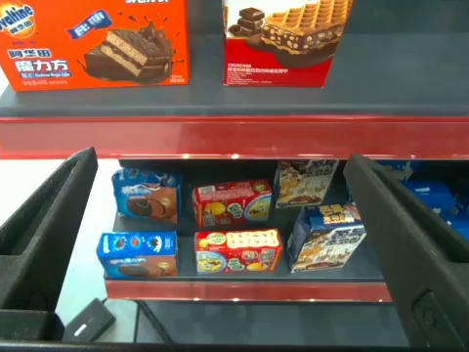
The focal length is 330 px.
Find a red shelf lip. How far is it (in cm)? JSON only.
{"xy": [294, 136], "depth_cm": 27.8}
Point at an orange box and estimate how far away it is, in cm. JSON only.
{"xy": [109, 43], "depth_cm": 26.3}
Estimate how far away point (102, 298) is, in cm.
96.2
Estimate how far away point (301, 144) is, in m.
0.28
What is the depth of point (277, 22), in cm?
25.0
